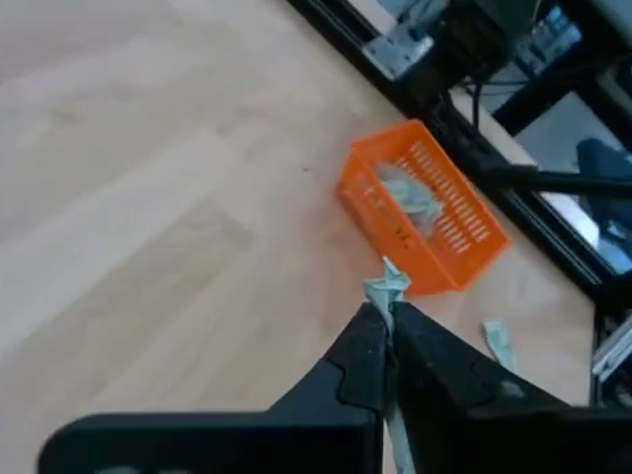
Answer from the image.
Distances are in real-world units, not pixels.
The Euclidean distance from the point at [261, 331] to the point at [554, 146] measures 236.5 cm.
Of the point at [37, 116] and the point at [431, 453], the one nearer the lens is the point at [431, 453].
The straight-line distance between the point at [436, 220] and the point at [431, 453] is 38.3 cm.
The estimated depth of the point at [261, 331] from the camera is 29.9 cm.
